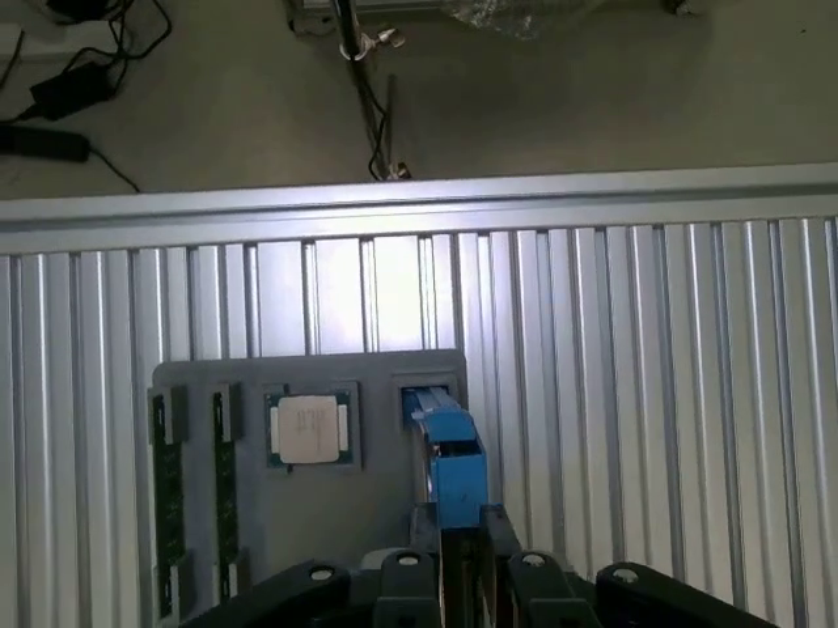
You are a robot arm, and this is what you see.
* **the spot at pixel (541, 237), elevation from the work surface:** 0 mm
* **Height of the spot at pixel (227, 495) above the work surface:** 20 mm
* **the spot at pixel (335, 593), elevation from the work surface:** 255 mm
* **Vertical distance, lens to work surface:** 348 mm
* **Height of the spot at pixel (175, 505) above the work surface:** 16 mm
